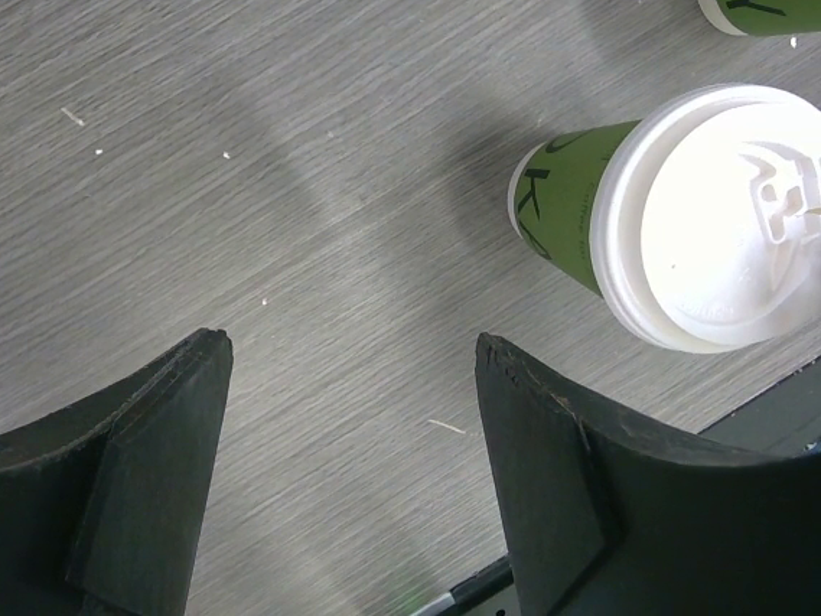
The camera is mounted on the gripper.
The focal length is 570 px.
- side shift to align with the green cup at [556, 182] (metres; positive means left): -0.083
- remaining stroke from fingertips to the green cup at [556, 182] (metres): 0.095
- fingertip distance (the lid at [732, 225]) (metres): 0.129
